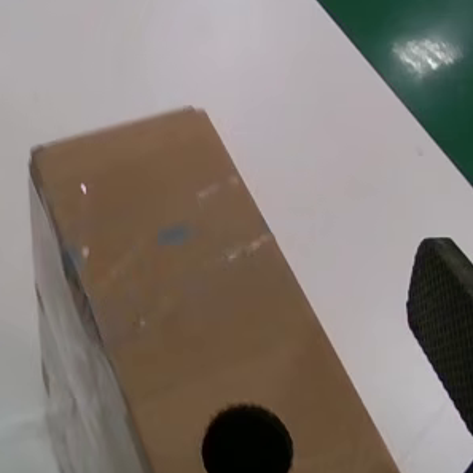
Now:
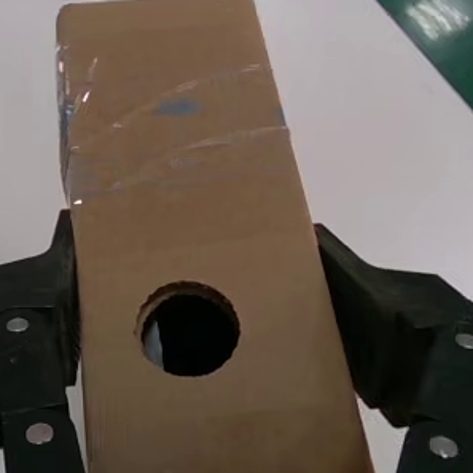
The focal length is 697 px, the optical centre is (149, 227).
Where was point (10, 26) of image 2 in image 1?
[9, 68]
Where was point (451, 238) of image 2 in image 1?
hidden
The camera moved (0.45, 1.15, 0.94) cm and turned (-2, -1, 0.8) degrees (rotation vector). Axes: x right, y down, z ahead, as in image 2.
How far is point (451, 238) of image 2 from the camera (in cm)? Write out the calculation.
Match in image 1: hidden, so can't triangulate
Estimated depth ≈ 42.8 cm
